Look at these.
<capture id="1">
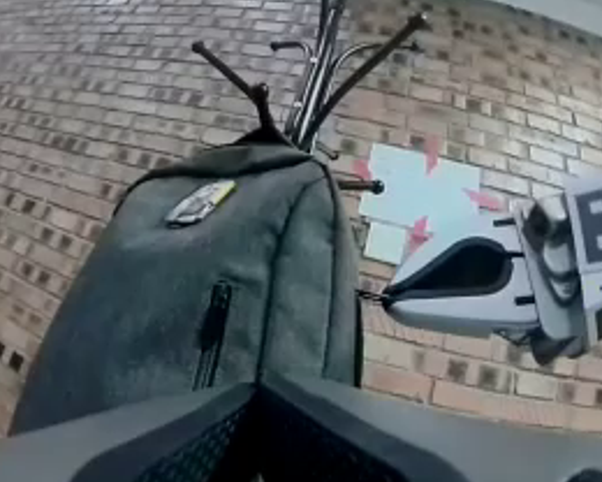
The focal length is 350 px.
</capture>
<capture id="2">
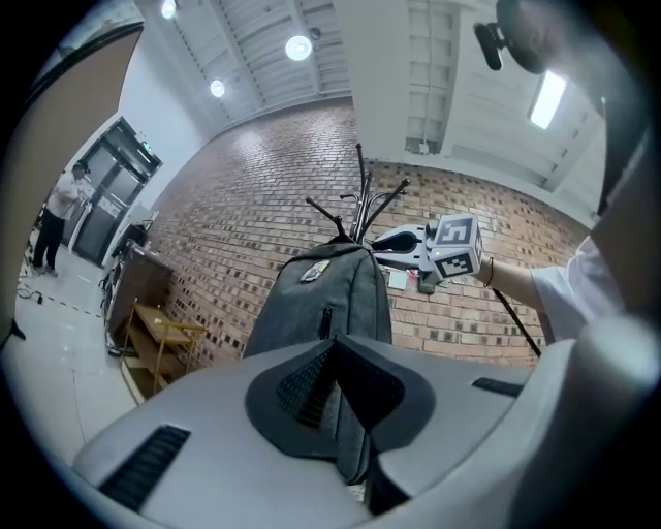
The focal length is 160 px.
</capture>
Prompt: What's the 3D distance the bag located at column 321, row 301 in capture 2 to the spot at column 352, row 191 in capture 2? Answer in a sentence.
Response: I get 40 inches.

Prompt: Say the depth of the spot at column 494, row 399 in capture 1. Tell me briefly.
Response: 28 inches, roughly.

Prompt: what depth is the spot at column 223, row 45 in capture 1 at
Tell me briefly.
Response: Looks like 39 inches.

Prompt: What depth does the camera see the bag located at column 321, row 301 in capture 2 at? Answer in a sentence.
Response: It's about 9 inches away.

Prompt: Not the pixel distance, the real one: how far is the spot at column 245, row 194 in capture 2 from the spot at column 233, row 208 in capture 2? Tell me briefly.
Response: 7 inches

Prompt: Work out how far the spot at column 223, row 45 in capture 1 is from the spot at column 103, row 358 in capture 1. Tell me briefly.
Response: approx 42 inches

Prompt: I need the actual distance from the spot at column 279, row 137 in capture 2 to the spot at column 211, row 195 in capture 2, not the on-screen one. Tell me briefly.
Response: approx 46 inches

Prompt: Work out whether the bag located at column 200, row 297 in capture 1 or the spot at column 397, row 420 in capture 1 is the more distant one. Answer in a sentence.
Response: The bag located at column 200, row 297 in capture 1 is the more distant one.

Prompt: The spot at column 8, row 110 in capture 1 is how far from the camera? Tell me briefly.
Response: Roughly 37 inches.

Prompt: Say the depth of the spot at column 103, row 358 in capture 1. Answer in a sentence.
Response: It's about 8 inches away.

